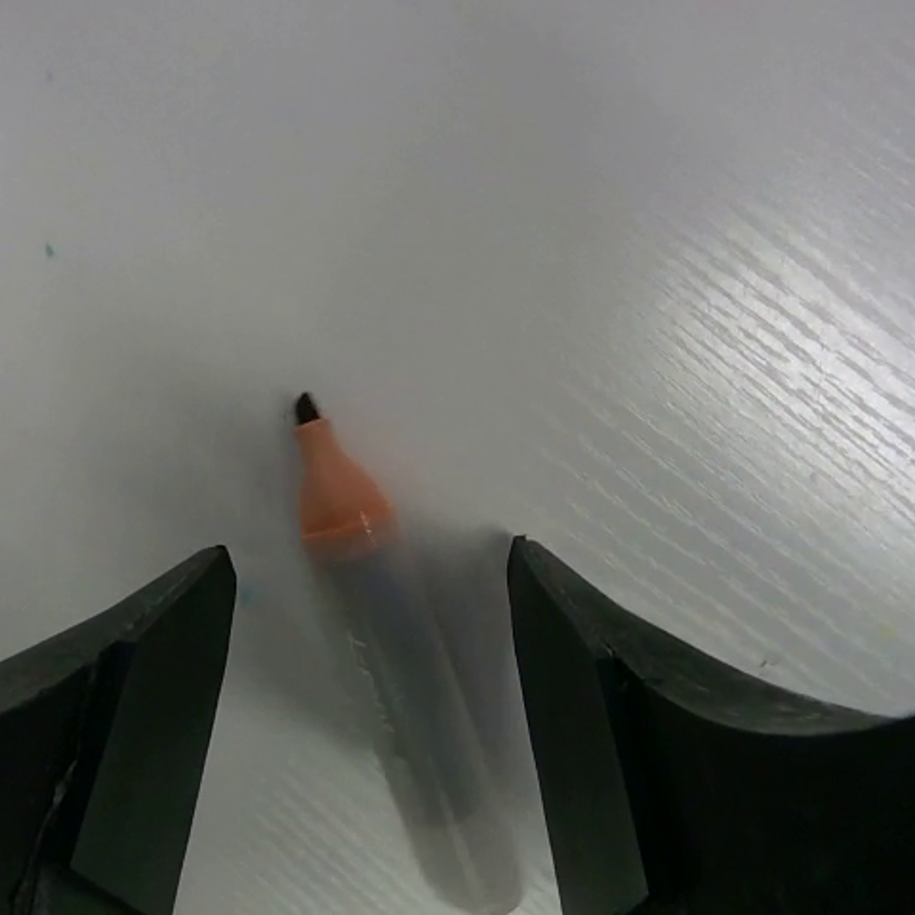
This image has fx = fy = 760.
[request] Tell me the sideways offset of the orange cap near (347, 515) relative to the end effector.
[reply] Left: 0.2 inches.
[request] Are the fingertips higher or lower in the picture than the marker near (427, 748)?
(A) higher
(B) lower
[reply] A
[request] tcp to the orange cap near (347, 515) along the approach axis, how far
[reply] 0.3 inches.
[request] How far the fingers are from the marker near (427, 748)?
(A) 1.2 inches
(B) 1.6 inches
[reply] B
